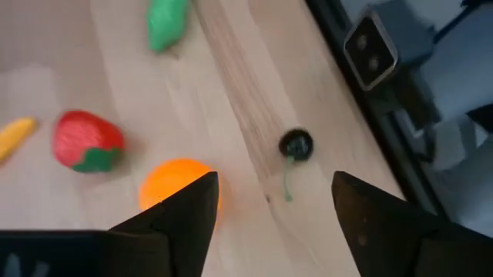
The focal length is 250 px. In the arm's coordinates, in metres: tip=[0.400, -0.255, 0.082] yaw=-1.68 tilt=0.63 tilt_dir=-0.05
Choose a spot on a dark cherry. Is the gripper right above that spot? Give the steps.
Dark cherry: pixel (296, 144)
Going straight down, the gripper lands at: (267, 196)
Offset right in the image ≈ 0.021 m
Offset up in the image ≈ 0.036 m
Image right, in the arm's axes = (cos(yaw), sin(yaw)) = (cos(-1.68), sin(-1.68)) = (-0.109, -0.994)
Image up, in the arm's axes = (-sin(yaw), cos(yaw)) = (0.994, -0.109)
Move = offset right · image right + offset up · image up = 0.021 · (-0.109, -0.994) + 0.036 · (0.994, -0.109) = (0.033, -0.025) m
Goal = tip + move = (0.400, -0.255) + (0.033, -0.025) = (0.433, -0.280) m
Distance to move = √(0.033² + (-0.025)²) = 0.041 m
Lined up (within 0.02 m)? 0.041 ≥ 0.02, so no
